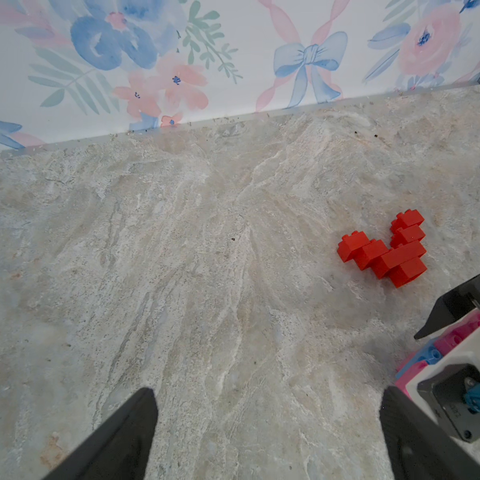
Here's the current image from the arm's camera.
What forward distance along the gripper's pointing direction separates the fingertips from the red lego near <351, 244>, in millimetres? About 250 millimetres along the axis.
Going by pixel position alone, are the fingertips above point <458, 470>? Yes.
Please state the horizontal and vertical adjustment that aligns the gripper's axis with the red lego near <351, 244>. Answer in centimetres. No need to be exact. You'd move 11 centimetres right and 7 centimetres down.
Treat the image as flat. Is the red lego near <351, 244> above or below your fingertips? The red lego near <351, 244> appears above the fingertips in the image.
